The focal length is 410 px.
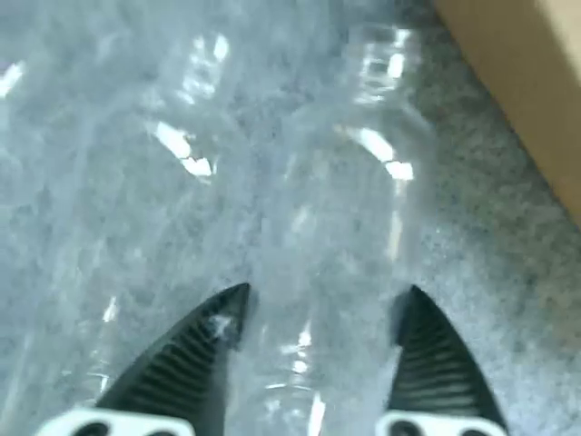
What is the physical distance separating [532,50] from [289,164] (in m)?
0.07

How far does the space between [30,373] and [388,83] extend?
14.5 centimetres

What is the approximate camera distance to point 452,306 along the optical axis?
130 millimetres

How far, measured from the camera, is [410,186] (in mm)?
124

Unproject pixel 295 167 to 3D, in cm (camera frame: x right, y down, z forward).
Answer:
(-0.2, -1.5, 12.3)

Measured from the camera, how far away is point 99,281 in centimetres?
12.7

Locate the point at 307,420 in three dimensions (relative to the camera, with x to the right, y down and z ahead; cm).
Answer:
(0.2, 6.3, 12.9)

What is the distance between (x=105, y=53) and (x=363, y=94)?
7.5 cm

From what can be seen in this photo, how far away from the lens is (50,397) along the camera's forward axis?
0.440 feet

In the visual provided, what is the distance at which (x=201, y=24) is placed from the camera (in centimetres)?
11.6

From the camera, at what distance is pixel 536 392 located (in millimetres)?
135

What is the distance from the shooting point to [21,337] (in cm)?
13.1

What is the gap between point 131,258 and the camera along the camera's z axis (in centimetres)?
12.6

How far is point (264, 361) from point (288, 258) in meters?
0.03

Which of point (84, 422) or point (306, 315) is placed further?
point (306, 315)

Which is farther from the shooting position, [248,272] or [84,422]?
[248,272]

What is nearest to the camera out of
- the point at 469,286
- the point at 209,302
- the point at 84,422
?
the point at 84,422

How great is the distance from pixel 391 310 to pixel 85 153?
102 mm

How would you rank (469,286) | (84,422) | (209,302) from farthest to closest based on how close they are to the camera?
1. (469,286)
2. (209,302)
3. (84,422)

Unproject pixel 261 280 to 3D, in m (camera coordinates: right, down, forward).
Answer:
(-0.012, 0.019, 0.126)

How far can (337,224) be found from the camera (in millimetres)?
126

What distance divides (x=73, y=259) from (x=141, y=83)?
0.06 metres

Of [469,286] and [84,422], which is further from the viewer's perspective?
[469,286]
